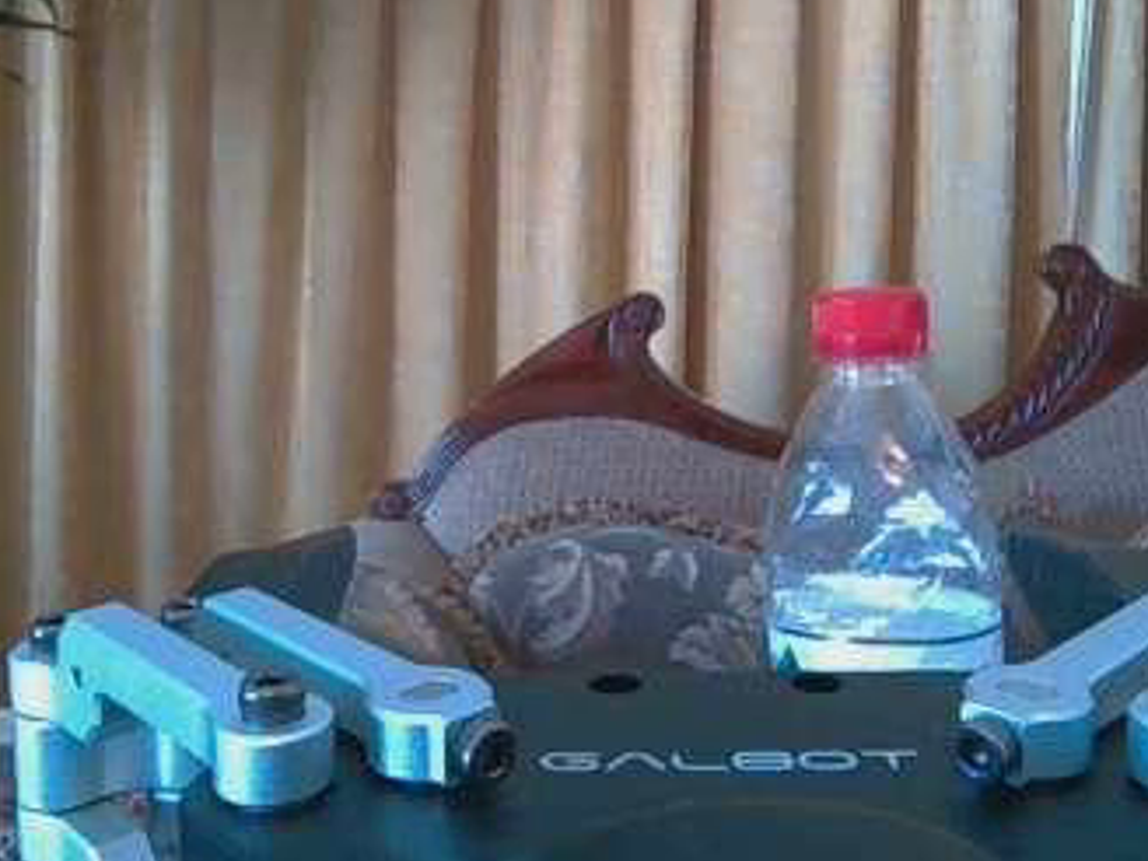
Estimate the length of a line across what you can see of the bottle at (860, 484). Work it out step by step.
Real size ≈ 5.4 cm
Opposite edges: (778, 484), (974, 484)
Size in the image = 974 − 778 = 196 px
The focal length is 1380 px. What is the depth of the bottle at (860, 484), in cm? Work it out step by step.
Depth = focal length × real size / size in the image = 1380 × 5.4 / 196 = 38.0 cm
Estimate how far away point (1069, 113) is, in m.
2.295
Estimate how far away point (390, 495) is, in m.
1.820
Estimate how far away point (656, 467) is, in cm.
174.6
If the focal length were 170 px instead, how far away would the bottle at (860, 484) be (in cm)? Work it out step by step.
Depth = focal length × real size / size in the image = 170 × 5.4 / 196 = 4.7 cm
